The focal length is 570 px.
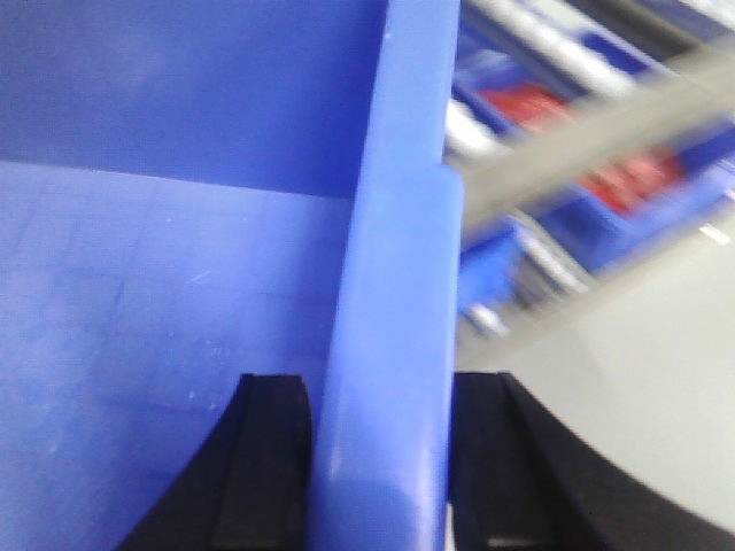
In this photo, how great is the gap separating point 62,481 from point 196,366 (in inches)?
2.80

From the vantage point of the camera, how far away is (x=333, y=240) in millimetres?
308

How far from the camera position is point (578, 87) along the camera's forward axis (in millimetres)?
596

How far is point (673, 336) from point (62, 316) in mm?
1113

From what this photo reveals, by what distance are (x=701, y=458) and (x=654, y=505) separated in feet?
3.740

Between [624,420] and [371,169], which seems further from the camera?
[624,420]

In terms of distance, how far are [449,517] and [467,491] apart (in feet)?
0.055

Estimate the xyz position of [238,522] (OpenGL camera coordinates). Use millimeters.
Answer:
(-17, -34, -73)

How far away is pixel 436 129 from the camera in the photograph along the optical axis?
122mm

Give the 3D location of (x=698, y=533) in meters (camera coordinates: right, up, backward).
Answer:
(0.036, -0.031, -0.063)

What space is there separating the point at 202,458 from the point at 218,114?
210 millimetres

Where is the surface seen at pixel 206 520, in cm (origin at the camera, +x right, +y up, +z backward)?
(-2.0, -3.4, -7.2)

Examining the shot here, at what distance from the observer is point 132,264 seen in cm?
29.8

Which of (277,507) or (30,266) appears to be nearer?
(277,507)

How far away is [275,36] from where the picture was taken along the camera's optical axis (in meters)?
0.223

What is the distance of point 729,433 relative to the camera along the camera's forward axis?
1024 millimetres

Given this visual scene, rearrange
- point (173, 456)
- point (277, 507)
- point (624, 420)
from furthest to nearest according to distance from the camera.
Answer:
1. point (624, 420)
2. point (173, 456)
3. point (277, 507)

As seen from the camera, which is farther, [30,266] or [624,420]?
[624,420]

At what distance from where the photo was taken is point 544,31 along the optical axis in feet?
2.150

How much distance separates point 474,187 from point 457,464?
33.2 cm

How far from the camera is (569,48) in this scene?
62.6 cm

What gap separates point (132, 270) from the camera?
0.973ft

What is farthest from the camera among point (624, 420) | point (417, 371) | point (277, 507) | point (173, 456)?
point (624, 420)
